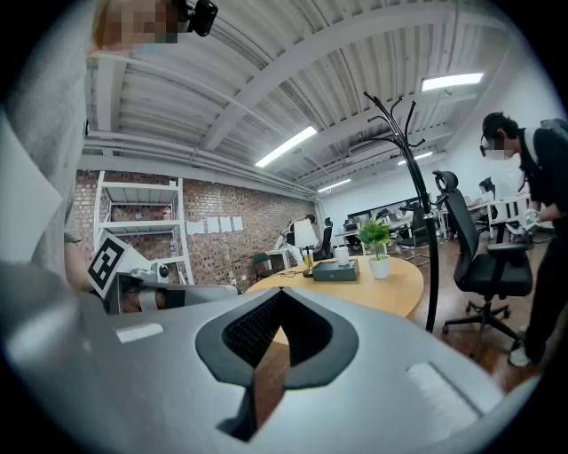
**Where along the depth axis is the spot at pixel (242, 253), counting from the camera?**
9.1 feet

**The spot at pixel (263, 181) from the spot at pixel (233, 124), distance?**
6.1 feet

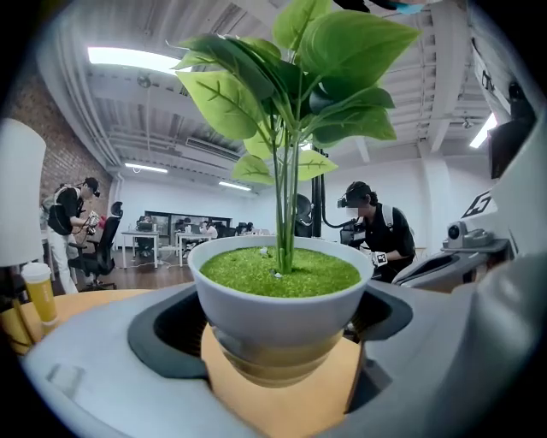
**Where along the depth axis is the spot at pixel (333, 236), counting from the camera?**
10.9 feet

**The spot at pixel (385, 152) from the spot at pixel (173, 236), distance?**
24.4 feet

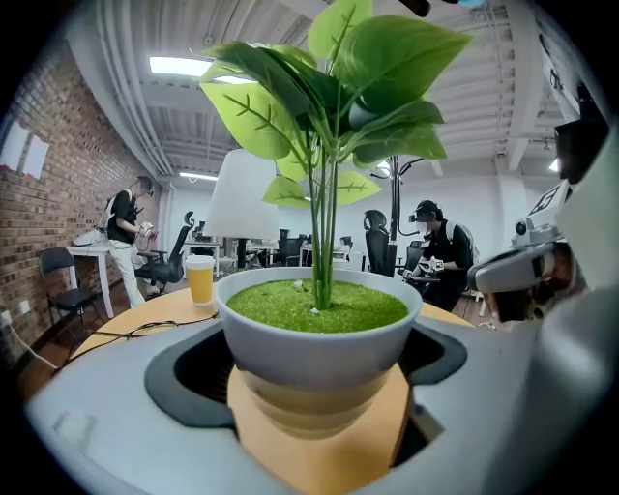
**Where along the depth axis is the yellow drink cup at (198, 280), counting from the camera?**
1.1 feet

**The spot at pixel (228, 232) from the yellow drink cup at (198, 280), distance?**
0.9 feet

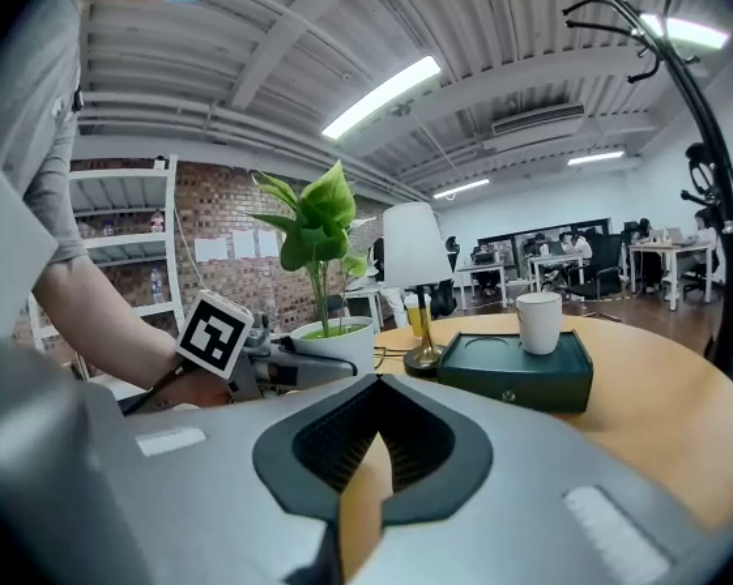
**Where along the depth axis is the spot at pixel (521, 273), counting from the camera?**
14.6 feet

**The spot at pixel (289, 176) from the spot at pixel (228, 225), distance?**
3.5 feet

